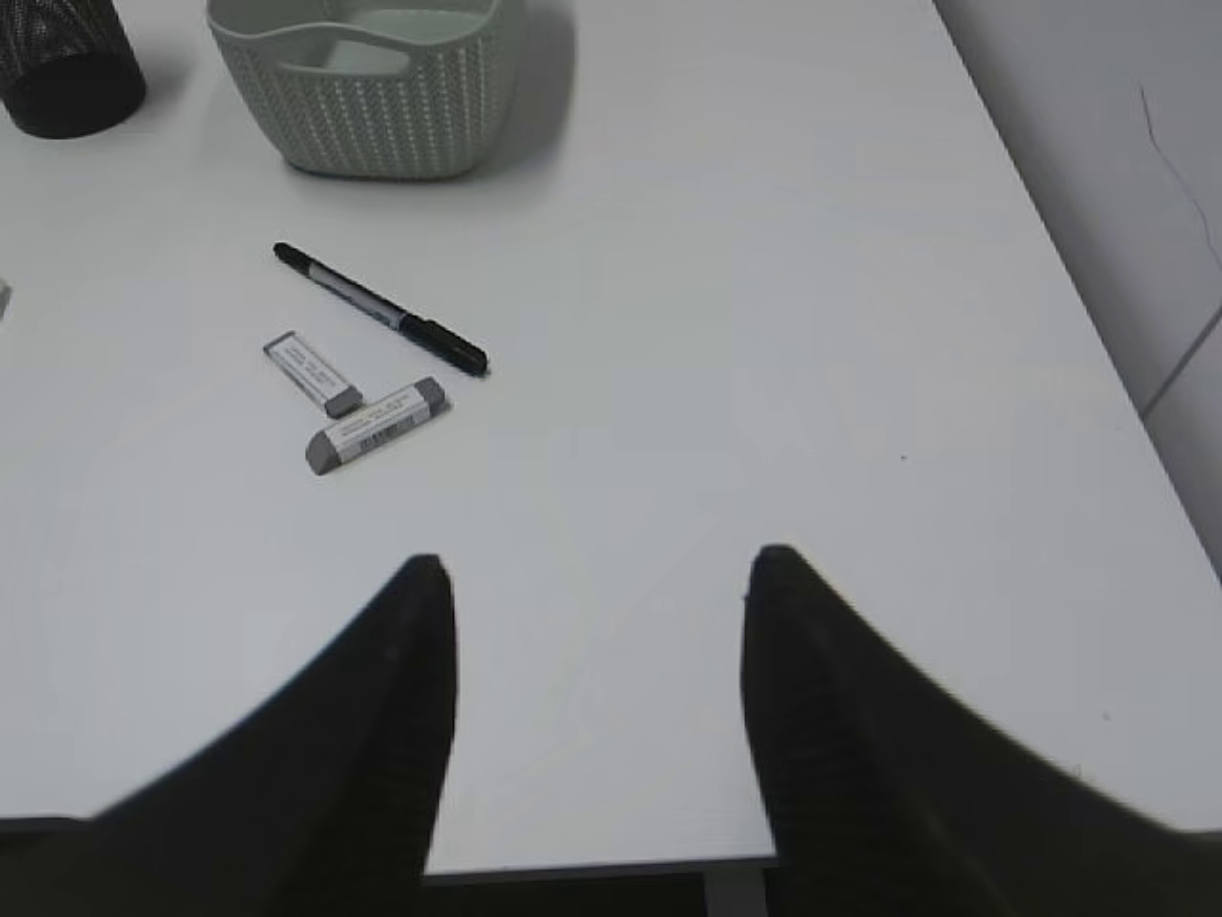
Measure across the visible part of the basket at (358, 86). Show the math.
Real size ≈ 13.9 cm
Opposite edges: (239, 89), (512, 89)
Size in the image = 512 - 239 = 273 px
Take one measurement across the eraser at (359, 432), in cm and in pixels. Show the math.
Real size ≈ 6.5 cm
Opposite edges: (307, 459), (442, 391)
Size in the image = √((442 - 307)² + (459 - 391)²) = 151 px
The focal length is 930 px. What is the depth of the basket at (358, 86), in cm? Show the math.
Depth = focal length · real size / size in the image = 930 · 13.9 / 273 = 47.4 cm
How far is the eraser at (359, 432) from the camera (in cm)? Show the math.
Depth = focal length · real size / size in the image = 930 · 6.5 / 151 = 40.0 cm
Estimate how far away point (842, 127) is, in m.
0.559
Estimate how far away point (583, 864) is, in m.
0.314
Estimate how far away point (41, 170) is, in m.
0.529
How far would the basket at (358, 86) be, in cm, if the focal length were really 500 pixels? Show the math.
Depth = focal length · real size / size in the image = 500 · 13.9 / 273 = 25.5 cm
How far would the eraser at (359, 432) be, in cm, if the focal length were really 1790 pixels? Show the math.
Depth = focal length · real size / size in the image = 1790 · 6.5 / 151 = 77.1 cm
